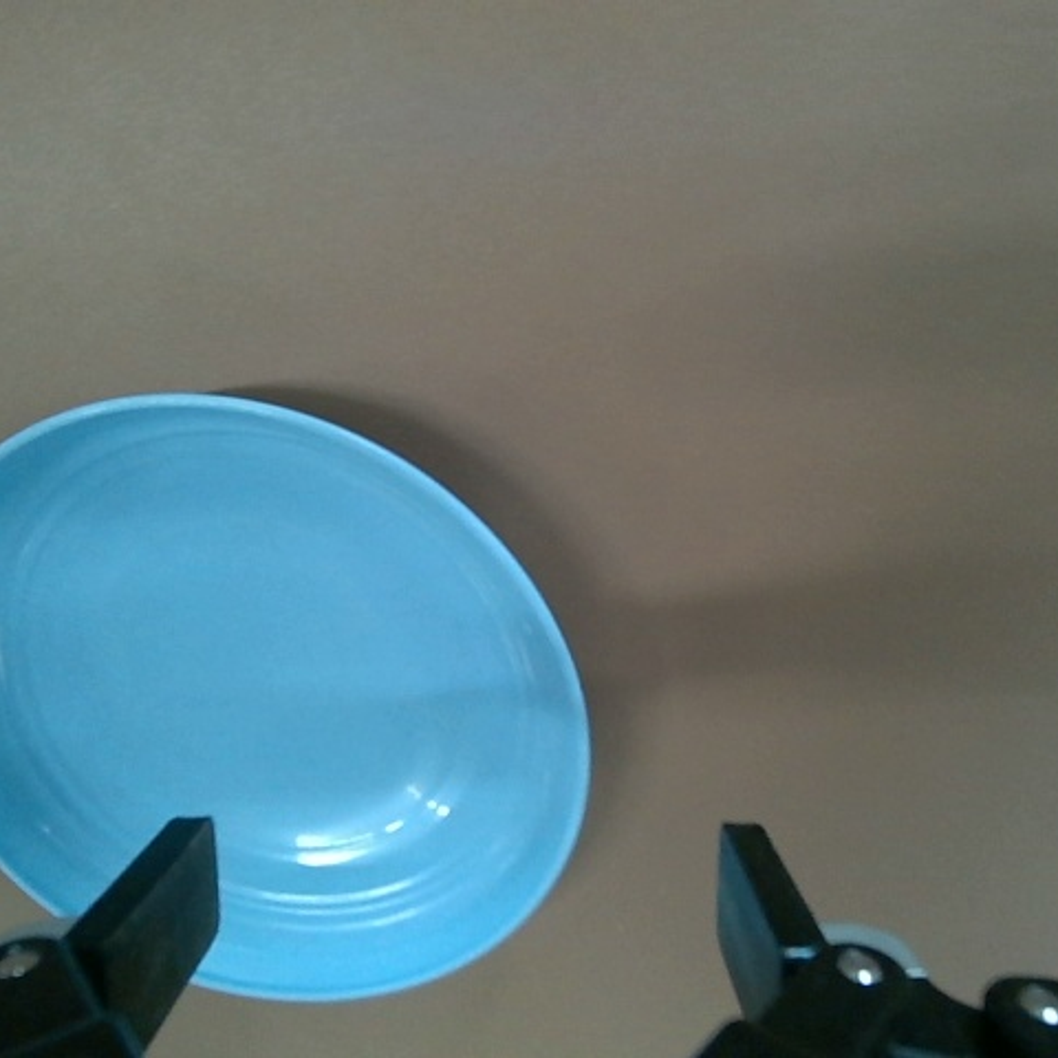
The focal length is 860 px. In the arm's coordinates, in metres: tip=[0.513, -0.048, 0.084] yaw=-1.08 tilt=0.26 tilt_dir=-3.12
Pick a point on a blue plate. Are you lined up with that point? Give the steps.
Blue plate: pixel (243, 695)
Spot straight below the gripper: (524, 647)
Error right in the picture ≈ -0.086 m
Error up in the picture ≈ -0.022 m
Picture right, in the arm's axes = (cos(yaw), sin(yaw)) = (cos(-1.08), sin(-1.08)) = (0.471, -0.882)
Picture up, in the arm's axes = (-sin(yaw), cos(yaw)) = (0.882, 0.471)
Move = error right × picture right + error up × picture up = -0.086 × (0.471, -0.882) + (-0.022) × (0.882, 0.471) = (-0.060, 0.065) m
Target = tip + move = (0.513, -0.048) + (-0.060, 0.065) = (0.453, 0.017) m
Distance to move = √((-0.060)² + 0.065²) = 0.088 m
Lined up (within 0.02 m)? 0.088 ≥ 0.02, so no
